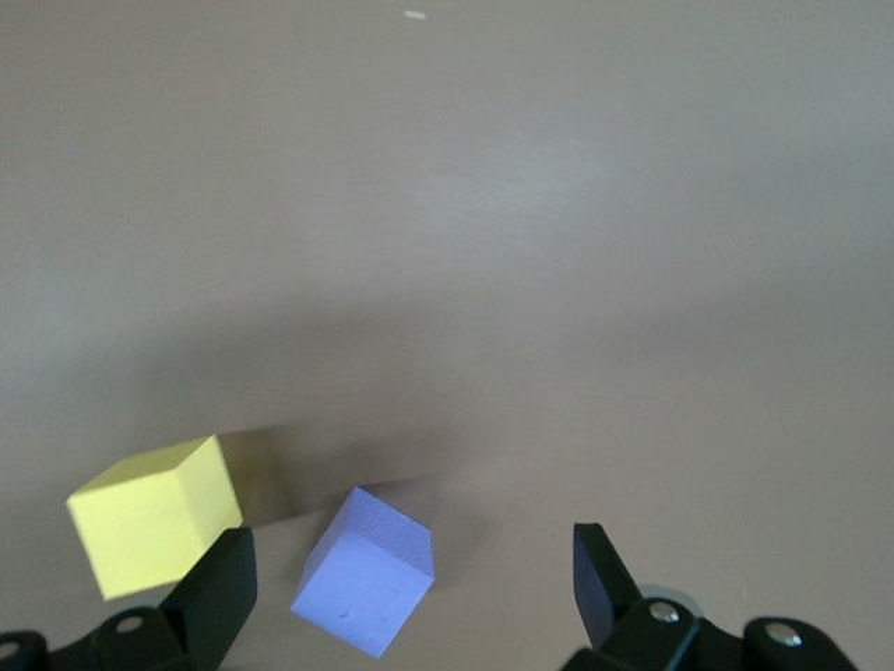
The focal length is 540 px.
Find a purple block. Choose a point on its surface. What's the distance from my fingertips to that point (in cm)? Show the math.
Where the fingertips would meet: pixel (414, 534), depth ≈ 16.4 cm
Purple block: pixel (363, 571), depth ≈ 30.6 cm
Ahead = object depth − fingertip depth = 30.6 − 16.4 = 14.2 cm
Right of the fingertips ≈ -3.8 cm
Down from the fingertips ≈ 7.3 cm
Distance = √(ahead² + right² + down²) = √(14.2² + (-3.8)² + 7.3²) = 16.4 cm
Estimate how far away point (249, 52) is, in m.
0.32
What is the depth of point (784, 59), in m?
0.34
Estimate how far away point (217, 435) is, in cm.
34.9
